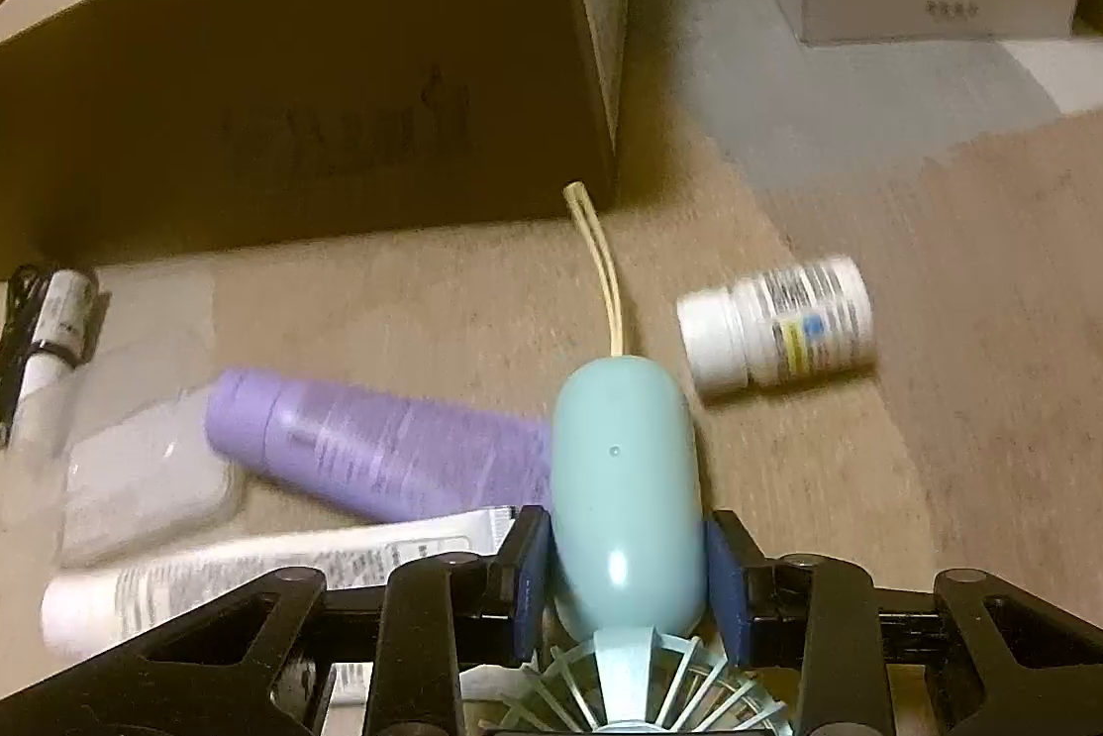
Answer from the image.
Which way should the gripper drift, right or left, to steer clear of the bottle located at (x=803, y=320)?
left
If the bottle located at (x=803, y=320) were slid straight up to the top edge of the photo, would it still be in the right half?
yes
